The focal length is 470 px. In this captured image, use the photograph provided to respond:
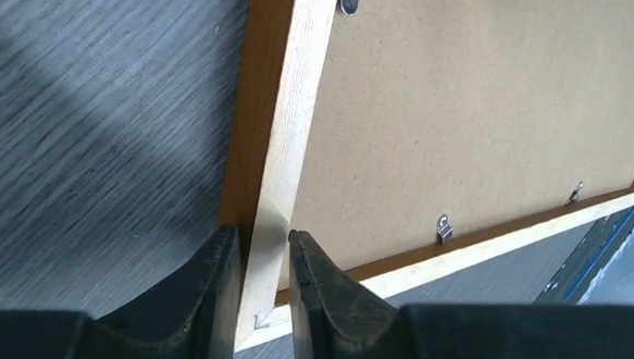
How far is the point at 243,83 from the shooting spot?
0.14 meters

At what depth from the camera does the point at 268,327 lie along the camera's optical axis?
0.540 ft

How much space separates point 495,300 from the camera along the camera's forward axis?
0.37 metres

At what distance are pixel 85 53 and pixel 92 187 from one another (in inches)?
1.41

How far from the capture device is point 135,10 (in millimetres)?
111

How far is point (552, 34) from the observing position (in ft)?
0.78

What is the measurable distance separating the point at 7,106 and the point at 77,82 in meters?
0.02

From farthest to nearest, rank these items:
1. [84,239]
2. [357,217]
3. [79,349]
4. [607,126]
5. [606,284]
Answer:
[606,284]
[607,126]
[357,217]
[84,239]
[79,349]

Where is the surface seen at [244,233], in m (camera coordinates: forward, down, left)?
(0.143, 0.017, 0.023)

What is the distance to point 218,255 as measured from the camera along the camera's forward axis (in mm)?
113

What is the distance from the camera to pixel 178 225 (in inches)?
5.76

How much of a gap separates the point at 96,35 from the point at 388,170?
12.3 centimetres

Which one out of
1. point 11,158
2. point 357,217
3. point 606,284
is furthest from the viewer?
point 606,284

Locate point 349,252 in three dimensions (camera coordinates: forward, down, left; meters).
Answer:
(0.199, 0.031, -0.013)

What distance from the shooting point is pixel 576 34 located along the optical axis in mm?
255

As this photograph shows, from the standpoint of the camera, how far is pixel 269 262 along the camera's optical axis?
0.15 m

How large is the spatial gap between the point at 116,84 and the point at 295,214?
77 mm

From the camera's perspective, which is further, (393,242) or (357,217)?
(393,242)

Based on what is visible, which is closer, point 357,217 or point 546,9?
point 357,217

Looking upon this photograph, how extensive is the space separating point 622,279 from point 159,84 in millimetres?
685

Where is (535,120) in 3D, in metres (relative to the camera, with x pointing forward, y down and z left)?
(0.264, -0.032, -0.116)
